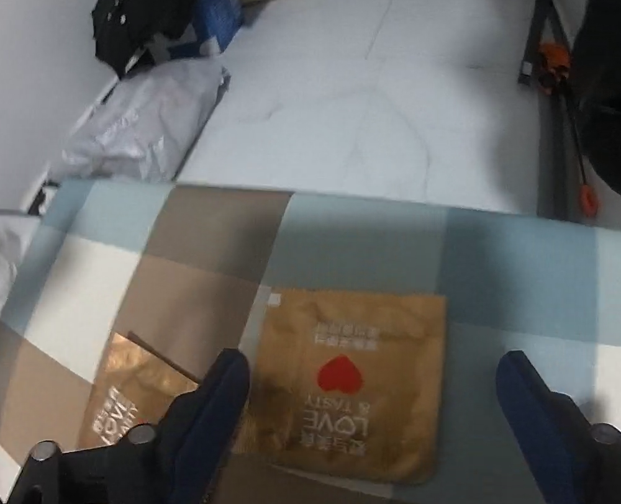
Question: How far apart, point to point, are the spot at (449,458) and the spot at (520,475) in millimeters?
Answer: 24 millimeters.

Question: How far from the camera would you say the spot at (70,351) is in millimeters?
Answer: 147 millimeters.

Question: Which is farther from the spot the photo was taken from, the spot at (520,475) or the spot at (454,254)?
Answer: The spot at (454,254).

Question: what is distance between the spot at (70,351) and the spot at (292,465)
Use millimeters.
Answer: 114 millimeters.

